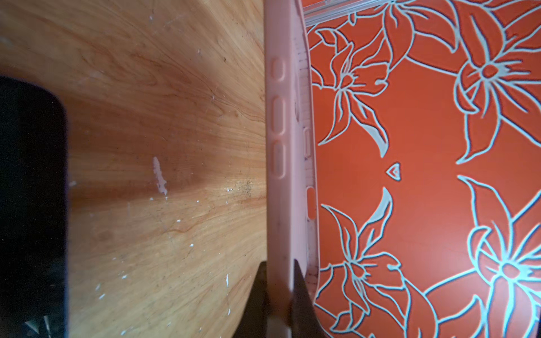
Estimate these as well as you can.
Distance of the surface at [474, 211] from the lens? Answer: 422 mm.
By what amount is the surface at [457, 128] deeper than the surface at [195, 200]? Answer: 261 mm.
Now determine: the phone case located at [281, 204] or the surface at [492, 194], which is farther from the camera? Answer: The surface at [492, 194].
